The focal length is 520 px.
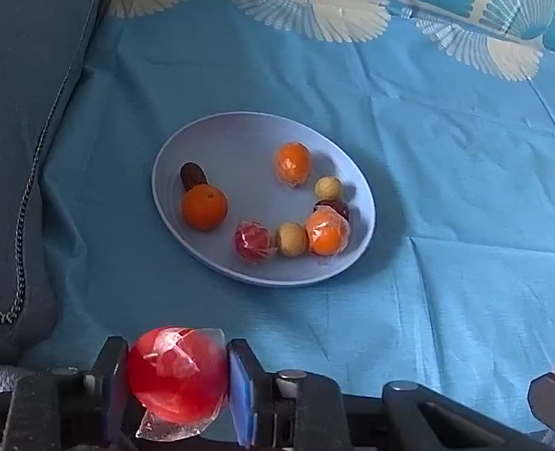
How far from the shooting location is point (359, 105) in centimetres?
60.0

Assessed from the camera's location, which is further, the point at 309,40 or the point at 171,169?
the point at 309,40

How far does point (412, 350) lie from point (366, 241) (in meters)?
0.100

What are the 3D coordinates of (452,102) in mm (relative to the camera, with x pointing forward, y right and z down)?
(649, 239, -162)

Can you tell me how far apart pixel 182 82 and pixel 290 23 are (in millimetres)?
223

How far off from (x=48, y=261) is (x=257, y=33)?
43.5 cm

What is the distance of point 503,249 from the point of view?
50.4cm

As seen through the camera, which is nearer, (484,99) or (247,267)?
(247,267)

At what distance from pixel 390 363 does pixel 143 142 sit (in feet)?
0.995

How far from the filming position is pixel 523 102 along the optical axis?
0.701 metres

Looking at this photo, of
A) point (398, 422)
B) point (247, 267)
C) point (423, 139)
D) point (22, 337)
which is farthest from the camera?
point (423, 139)

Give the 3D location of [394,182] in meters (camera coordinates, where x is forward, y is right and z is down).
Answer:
(0.531, 0.124, -0.045)

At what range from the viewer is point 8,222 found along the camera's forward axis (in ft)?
1.028

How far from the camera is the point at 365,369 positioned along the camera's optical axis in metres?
0.386

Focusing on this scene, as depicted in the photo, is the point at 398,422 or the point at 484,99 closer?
the point at 398,422

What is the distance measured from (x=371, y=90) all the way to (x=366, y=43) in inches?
4.46

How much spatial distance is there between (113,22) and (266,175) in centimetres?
32.5

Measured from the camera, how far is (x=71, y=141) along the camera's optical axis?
0.446 m

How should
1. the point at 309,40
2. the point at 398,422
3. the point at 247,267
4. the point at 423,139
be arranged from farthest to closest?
the point at 309,40 > the point at 423,139 > the point at 247,267 > the point at 398,422

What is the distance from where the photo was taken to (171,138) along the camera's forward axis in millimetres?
453

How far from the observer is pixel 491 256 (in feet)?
1.621

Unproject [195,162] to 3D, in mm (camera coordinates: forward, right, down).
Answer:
(461, -74, -57)

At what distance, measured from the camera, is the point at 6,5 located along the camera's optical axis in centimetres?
35.7
